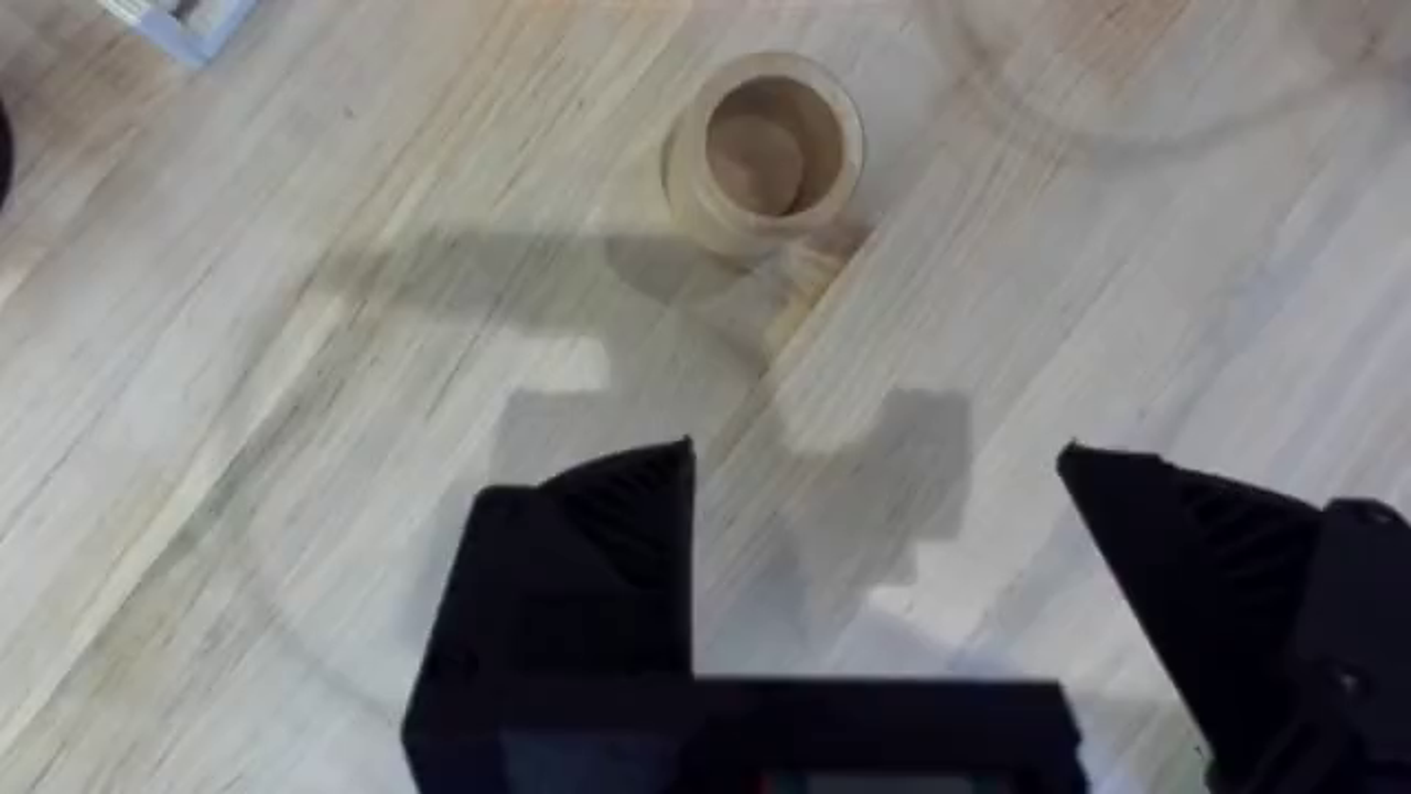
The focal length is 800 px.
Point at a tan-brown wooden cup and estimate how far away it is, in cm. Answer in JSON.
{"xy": [761, 166], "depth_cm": 30.1}
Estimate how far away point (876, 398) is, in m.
0.322
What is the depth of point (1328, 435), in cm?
34.8
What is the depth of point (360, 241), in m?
0.294
